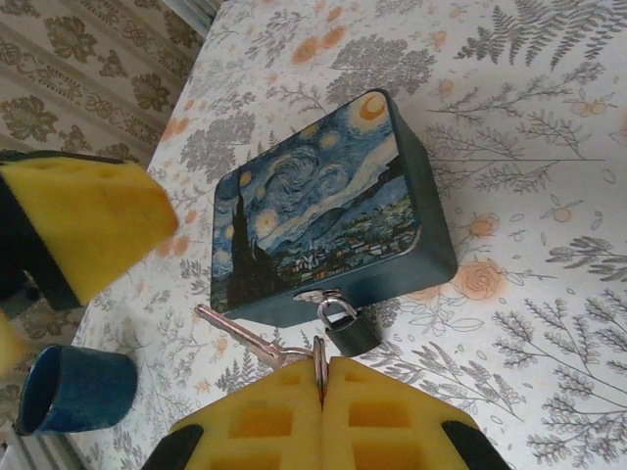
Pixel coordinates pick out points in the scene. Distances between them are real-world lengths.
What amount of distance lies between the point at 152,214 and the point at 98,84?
63.1 centimetres

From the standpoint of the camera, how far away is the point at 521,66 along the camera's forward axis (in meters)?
0.29

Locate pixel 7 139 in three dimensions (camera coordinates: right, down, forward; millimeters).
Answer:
(-448, -138, 548)

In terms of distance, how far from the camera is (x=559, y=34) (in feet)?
0.92

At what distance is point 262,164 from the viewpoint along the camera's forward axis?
315mm

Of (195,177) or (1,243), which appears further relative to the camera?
(195,177)

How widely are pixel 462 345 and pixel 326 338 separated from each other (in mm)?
108

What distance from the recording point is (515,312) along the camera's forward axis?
9.30 inches

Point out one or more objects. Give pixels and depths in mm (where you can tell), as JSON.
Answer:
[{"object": "key", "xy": [235, 335]}, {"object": "padlock", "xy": [350, 330], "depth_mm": 269}]

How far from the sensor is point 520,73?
0.29 metres

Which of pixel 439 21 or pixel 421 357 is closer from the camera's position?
pixel 421 357

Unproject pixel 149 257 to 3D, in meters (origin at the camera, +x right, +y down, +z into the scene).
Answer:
(-0.229, 0.031, 0.523)

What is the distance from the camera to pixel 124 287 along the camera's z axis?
0.54m

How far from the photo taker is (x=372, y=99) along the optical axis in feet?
0.87

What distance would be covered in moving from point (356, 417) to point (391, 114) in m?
0.22

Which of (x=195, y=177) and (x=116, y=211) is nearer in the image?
(x=116, y=211)

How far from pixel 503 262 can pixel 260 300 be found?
16.5 cm

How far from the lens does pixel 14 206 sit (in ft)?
0.44
